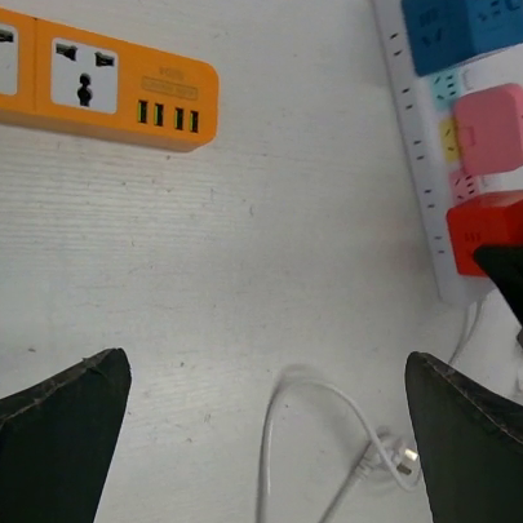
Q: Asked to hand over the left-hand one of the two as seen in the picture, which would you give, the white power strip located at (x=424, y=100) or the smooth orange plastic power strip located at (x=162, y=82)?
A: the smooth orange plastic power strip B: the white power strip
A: A
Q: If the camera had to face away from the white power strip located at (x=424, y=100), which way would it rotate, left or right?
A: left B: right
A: A
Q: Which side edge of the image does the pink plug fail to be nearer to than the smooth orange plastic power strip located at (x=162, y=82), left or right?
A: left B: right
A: A
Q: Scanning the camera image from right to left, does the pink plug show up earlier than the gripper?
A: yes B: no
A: A
